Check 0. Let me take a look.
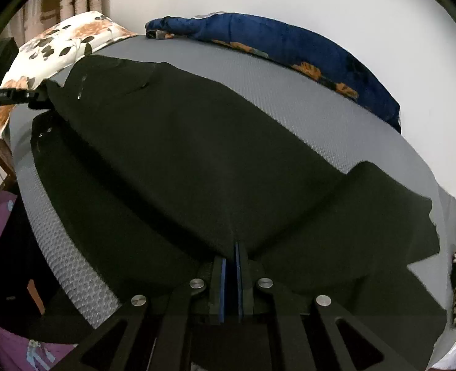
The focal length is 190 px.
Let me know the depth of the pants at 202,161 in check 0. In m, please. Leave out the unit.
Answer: 0.159
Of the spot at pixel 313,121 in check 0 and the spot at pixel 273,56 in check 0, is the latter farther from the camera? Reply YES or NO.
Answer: YES
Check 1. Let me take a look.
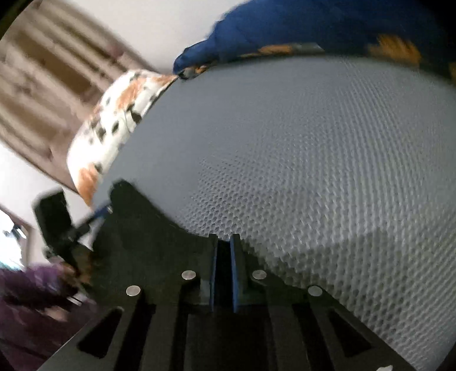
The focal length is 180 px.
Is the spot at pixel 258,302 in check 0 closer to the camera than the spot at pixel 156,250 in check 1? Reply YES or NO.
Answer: YES
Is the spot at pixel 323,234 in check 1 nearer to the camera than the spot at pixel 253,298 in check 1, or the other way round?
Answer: spot at pixel 253,298 in check 1
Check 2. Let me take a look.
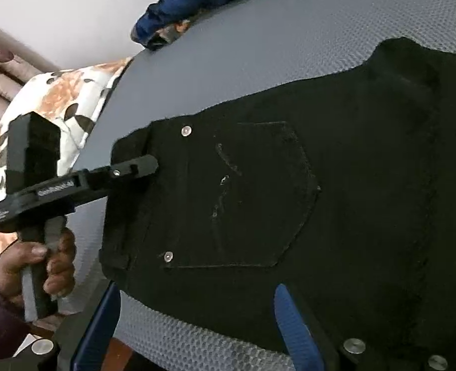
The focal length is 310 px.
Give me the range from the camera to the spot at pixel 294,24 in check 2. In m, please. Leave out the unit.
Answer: 0.340
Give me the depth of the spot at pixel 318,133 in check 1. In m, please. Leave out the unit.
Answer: 0.137
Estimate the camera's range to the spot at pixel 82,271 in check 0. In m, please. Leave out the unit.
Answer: 0.105
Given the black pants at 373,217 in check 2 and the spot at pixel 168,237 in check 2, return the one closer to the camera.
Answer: black pants at 373,217 in check 2
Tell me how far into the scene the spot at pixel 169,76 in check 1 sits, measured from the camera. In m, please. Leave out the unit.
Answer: 0.609
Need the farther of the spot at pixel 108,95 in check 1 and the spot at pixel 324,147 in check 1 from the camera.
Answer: spot at pixel 108,95 in check 1
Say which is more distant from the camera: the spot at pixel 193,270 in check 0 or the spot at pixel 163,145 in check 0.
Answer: spot at pixel 163,145 in check 0
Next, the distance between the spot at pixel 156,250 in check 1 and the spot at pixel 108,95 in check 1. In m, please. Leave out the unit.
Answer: 0.870
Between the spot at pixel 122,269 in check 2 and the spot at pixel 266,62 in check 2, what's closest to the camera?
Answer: spot at pixel 122,269 in check 2
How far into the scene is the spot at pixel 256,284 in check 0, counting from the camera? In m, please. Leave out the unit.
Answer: 0.077
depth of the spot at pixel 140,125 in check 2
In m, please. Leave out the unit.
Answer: 0.482
